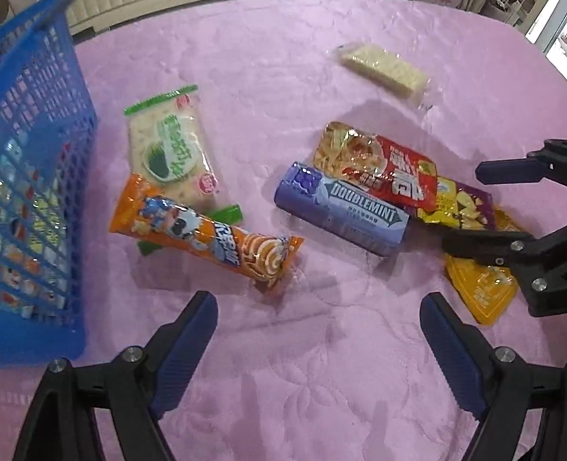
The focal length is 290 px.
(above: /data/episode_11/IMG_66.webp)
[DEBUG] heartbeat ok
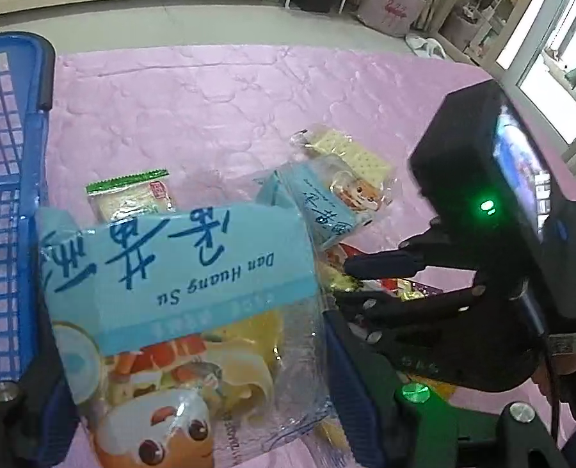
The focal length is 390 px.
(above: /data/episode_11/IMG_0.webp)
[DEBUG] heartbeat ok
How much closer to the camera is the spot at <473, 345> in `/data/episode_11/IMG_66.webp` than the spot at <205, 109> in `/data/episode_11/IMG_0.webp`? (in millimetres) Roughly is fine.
304 millimetres.
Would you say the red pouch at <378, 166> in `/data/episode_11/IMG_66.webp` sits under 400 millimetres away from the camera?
Yes.
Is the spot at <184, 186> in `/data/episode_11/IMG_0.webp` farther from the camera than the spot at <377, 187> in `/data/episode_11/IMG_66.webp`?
Yes.
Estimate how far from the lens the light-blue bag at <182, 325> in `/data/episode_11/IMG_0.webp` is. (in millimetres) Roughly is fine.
About 87 millimetres.
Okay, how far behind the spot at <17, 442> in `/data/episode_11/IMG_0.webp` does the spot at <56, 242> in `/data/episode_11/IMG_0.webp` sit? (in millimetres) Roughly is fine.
About 22 millimetres.
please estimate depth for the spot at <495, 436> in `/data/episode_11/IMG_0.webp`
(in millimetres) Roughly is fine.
About 70 millimetres.
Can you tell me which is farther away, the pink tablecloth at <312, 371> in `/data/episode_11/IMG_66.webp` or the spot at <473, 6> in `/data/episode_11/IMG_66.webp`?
The spot at <473, 6> in `/data/episode_11/IMG_66.webp`.
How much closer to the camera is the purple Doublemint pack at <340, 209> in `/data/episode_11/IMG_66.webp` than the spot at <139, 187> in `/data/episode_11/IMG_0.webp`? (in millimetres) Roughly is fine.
130 millimetres.
